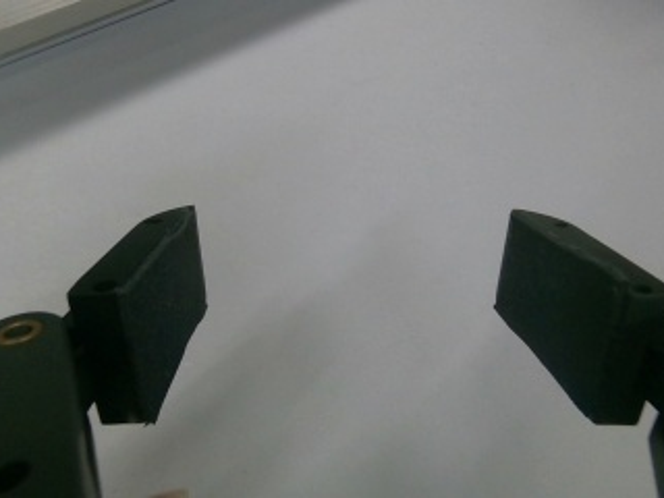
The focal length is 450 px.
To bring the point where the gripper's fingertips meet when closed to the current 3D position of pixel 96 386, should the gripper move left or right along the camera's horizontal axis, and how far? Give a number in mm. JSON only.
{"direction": "left", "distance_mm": 42}

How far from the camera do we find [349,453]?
128 millimetres

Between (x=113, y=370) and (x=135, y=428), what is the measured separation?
6.1 cm

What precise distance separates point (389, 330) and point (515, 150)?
10.2 centimetres

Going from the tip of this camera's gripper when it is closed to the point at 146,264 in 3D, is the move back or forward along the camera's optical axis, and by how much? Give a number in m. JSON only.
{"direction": "back", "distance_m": 0.030}

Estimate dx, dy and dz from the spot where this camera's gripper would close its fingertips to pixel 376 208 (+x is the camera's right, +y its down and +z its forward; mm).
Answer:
(14, -11, 62)

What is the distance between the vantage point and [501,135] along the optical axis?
197 millimetres

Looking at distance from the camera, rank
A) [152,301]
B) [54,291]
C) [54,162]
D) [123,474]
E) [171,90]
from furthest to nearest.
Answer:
[171,90] > [54,162] > [54,291] > [123,474] > [152,301]

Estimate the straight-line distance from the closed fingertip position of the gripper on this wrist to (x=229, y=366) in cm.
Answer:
5.9

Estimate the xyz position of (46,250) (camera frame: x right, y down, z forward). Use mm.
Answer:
(-94, 0, 145)

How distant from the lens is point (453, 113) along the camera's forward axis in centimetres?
20.0

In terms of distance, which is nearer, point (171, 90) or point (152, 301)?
point (152, 301)

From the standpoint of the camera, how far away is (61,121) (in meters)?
0.17

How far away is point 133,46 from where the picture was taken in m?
0.20

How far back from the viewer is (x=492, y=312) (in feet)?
0.51

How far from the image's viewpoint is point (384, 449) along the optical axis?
0.13 meters

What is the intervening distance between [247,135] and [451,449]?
0.436 ft

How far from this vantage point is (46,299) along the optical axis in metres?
0.14

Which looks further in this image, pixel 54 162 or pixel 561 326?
pixel 54 162

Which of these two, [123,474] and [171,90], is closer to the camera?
[123,474]

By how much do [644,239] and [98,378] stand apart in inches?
7.63

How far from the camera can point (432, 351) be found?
0.15m

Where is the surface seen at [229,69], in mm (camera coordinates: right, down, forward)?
(-45, -79, 196)

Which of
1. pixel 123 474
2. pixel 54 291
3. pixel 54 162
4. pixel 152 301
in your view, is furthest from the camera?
pixel 54 162

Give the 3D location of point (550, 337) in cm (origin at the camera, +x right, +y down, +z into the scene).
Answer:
(4.3, 1.8, 9.0)

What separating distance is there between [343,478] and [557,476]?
0.06 m

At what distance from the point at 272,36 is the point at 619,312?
7.49 inches
